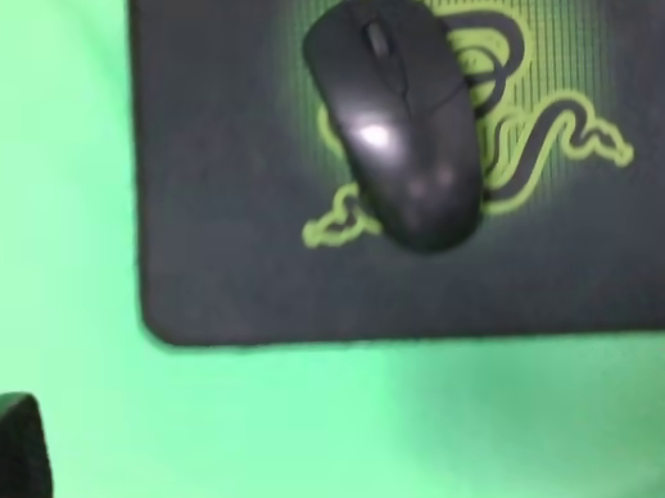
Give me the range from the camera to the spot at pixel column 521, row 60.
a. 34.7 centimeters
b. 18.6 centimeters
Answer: a
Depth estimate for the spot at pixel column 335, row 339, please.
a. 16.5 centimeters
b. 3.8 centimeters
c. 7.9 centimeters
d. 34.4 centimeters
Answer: d
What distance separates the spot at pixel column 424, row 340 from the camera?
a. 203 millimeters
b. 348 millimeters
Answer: b
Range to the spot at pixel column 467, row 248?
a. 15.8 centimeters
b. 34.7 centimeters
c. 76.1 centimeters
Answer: b
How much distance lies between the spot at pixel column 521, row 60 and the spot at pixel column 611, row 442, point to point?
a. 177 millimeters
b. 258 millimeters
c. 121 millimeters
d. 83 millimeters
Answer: a
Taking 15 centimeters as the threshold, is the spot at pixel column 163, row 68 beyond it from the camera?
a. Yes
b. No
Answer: a
